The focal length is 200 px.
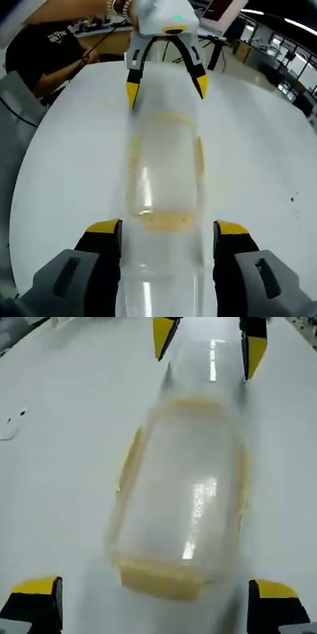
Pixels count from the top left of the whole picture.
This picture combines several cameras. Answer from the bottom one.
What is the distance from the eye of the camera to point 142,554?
0.518ft

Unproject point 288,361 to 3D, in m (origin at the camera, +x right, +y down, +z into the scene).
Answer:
(0.244, -0.221, 0.273)

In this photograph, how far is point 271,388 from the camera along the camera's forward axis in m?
0.24

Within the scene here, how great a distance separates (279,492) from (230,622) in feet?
0.41

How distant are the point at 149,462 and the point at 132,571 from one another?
103mm

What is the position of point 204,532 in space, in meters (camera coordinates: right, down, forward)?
(0.038, 0.047, 0.160)

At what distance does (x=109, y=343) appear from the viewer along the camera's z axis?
36.7cm

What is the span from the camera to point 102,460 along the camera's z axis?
0.21 m

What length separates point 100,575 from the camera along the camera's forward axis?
152 mm

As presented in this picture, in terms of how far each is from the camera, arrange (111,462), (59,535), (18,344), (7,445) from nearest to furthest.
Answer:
(59,535)
(111,462)
(7,445)
(18,344)

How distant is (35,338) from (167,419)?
2.865ft

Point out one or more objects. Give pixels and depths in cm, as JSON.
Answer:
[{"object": "container", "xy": [179, 500], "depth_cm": 17.7}]

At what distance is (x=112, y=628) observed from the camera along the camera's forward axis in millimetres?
129

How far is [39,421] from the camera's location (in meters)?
0.27

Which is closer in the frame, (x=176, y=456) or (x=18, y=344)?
(x=176, y=456)

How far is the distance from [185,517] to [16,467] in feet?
0.77

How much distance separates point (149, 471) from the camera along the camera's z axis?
194mm

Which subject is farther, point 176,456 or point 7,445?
point 7,445
